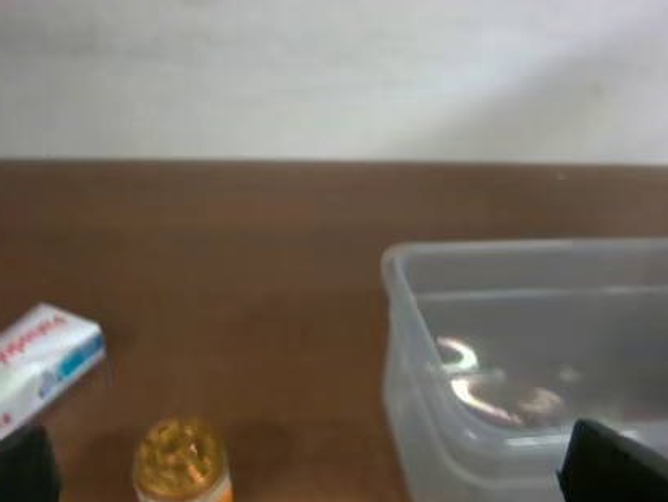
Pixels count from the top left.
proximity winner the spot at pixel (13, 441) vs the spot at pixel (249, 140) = spot at pixel (13, 441)
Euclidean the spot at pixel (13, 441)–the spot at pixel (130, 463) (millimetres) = 218
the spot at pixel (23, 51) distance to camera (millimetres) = 542
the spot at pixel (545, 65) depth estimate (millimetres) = 626
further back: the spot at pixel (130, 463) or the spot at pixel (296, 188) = spot at pixel (296, 188)
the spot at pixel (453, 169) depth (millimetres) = 659
